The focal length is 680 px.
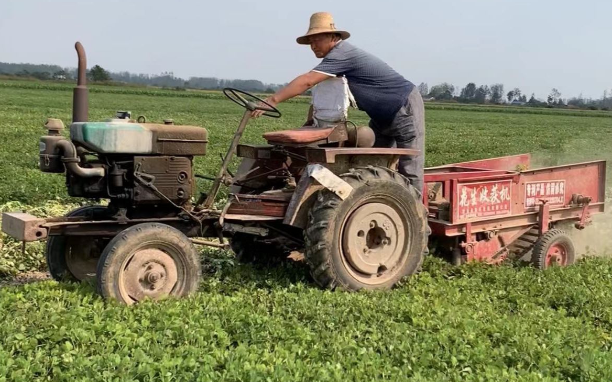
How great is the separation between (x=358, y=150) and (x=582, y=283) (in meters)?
2.32

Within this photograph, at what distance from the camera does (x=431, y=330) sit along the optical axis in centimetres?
462

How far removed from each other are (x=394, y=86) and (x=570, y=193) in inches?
109

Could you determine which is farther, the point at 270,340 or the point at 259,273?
the point at 259,273

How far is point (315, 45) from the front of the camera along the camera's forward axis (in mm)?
6193

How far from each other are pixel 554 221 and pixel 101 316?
16.7 ft

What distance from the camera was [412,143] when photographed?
6334mm

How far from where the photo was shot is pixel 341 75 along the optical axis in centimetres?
592

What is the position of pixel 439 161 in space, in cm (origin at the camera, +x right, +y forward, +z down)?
(351, 1784, -78)

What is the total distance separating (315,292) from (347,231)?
60 centimetres

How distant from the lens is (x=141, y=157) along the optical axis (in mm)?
5326

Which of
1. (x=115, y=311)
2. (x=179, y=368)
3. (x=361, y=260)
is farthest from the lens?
(x=361, y=260)

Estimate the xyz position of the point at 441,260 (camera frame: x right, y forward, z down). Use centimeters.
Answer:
(132, 662, 68)

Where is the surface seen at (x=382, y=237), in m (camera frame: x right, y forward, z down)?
(0.66, 5.87, 0.40)

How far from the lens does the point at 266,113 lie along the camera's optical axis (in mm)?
5839

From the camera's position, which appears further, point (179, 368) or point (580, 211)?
point (580, 211)

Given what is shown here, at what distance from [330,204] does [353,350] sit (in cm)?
154

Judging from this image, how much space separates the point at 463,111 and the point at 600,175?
56.7 metres

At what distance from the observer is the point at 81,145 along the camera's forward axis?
5.17 m

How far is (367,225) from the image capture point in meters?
5.74

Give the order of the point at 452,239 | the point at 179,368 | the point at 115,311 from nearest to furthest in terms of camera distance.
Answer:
the point at 179,368 → the point at 115,311 → the point at 452,239

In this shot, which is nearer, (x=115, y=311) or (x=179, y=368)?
(x=179, y=368)

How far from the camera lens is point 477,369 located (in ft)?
13.2
